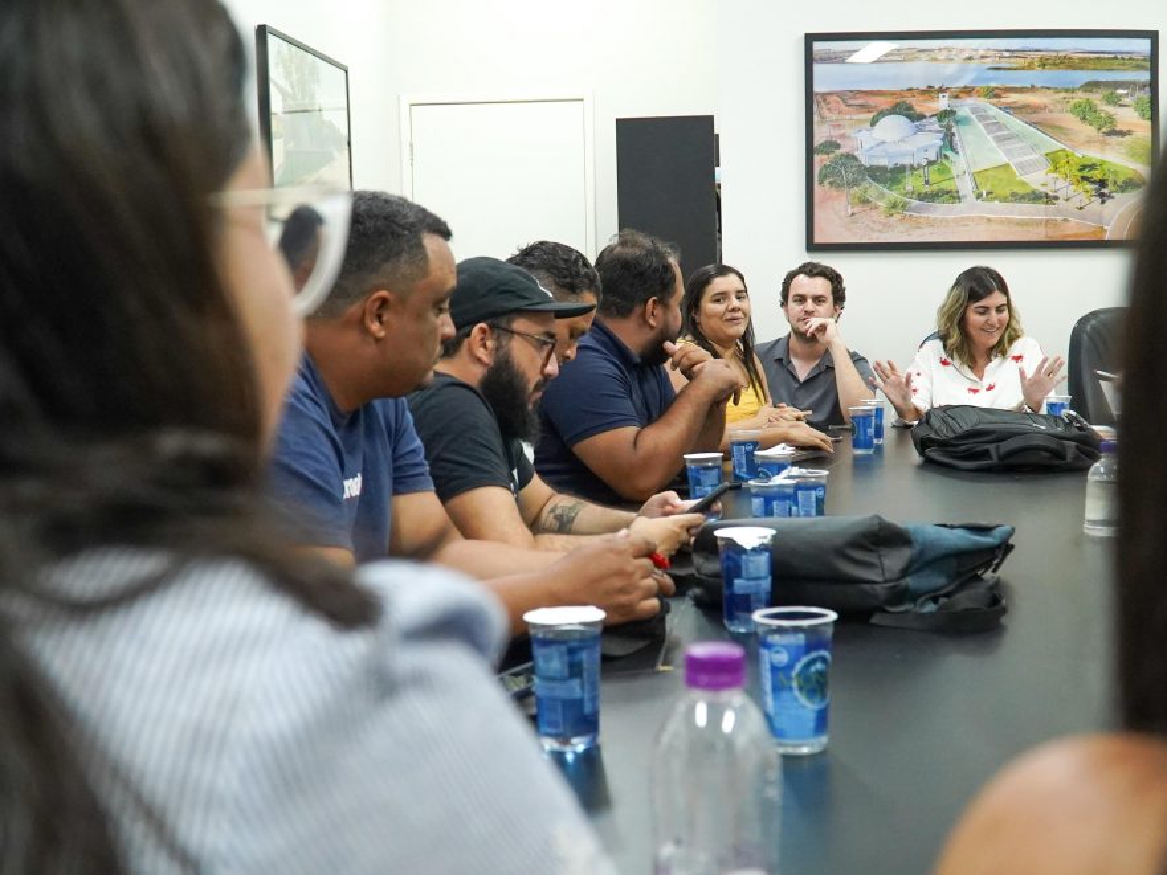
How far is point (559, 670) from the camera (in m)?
1.405
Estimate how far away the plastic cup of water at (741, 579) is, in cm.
188.7
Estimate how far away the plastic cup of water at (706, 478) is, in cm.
301.4
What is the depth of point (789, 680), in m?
1.379
